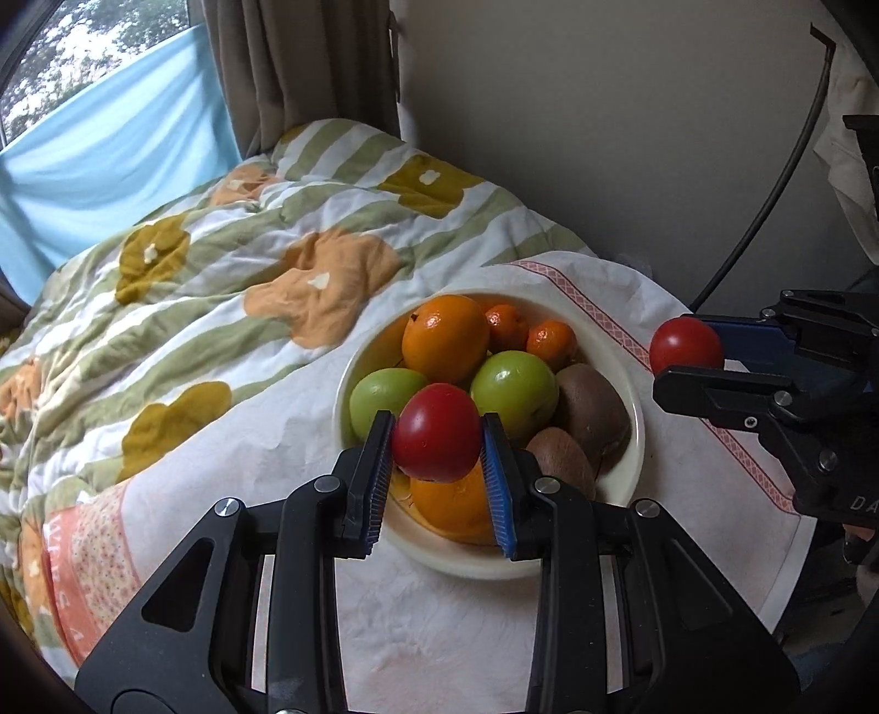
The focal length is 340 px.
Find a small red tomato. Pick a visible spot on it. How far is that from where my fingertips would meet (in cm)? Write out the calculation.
Where the fingertips would meet: at (437, 424), depth ≈ 13.1 cm
Small red tomato: at (438, 432), depth ≈ 10.1 cm
Forward = object depth − fingertip depth = 10.1 − 13.1 = -3.0 cm
Right of the fingertips ≈ 0.0 cm
Down from the fingertips ≈ -0.5 cm
Straight-line distance = √(forward² + right² + down²) = √((-3.0)² + 0.0² + (-0.5)²) = 3.0 cm
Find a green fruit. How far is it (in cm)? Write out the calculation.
Pixel: (389, 388)
Edge pixels: (350, 419), (416, 372)
Span in pixels = √((416 − 350)² + (419 − 372)²) = 81 px
Real span ≈ 4.7 cm
Depth = focal length × real span ÷ span in pixels = 340 × 4.7 ÷ 81 = 19.7 cm
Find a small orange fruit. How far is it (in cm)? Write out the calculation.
Pixel: (446, 333)
Edge pixels: (403, 334), (488, 342)
Span in pixels = √((488 − 403)² + (342 − 334)²) = 85 px
Real span ≈ 5.3 cm
Depth = focal length × real span ÷ span in pixels = 340 × 5.3 ÷ 85 = 21.2 cm
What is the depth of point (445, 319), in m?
0.205
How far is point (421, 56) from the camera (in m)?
0.840
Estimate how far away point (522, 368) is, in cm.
18.7
